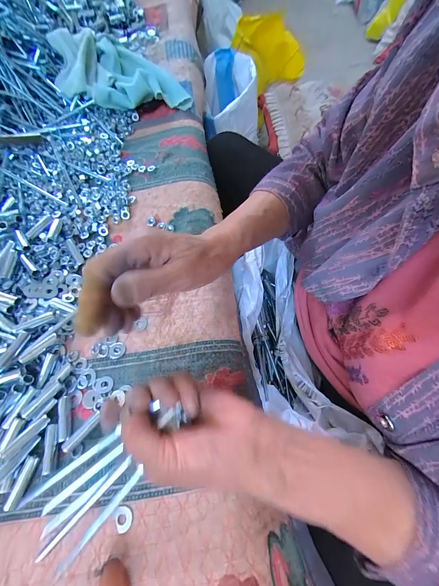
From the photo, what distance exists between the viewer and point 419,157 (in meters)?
0.15

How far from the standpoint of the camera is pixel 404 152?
0.17 metres

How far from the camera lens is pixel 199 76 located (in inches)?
22.82

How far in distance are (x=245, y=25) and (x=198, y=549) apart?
4.263 ft

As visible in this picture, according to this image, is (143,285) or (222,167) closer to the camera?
(143,285)

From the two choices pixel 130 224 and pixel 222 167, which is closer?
pixel 130 224

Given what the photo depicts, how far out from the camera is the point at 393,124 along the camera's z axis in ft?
0.61

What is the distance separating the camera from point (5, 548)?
217 millimetres

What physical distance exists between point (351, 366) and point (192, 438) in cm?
17.7

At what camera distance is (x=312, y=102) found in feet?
2.79

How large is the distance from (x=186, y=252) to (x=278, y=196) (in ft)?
0.50

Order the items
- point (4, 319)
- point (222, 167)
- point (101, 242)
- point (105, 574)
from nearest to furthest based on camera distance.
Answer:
1. point (105, 574)
2. point (4, 319)
3. point (101, 242)
4. point (222, 167)

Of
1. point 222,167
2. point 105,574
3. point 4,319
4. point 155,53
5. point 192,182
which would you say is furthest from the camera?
point 155,53

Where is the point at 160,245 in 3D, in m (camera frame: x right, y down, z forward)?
(-0.046, -0.037, 0.190)

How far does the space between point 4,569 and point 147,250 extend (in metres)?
0.30

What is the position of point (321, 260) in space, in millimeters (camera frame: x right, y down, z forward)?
(117, -37, 282)

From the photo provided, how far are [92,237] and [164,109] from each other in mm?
305

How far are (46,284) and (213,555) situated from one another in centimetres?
34.0

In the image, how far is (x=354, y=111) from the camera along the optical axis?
0.23 meters

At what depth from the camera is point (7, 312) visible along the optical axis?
298 mm

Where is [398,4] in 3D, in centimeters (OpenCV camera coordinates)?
(96.1, -154.9, 133.0)

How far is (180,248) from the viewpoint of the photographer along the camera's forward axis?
19.6 cm

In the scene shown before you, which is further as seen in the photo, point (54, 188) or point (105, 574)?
point (54, 188)
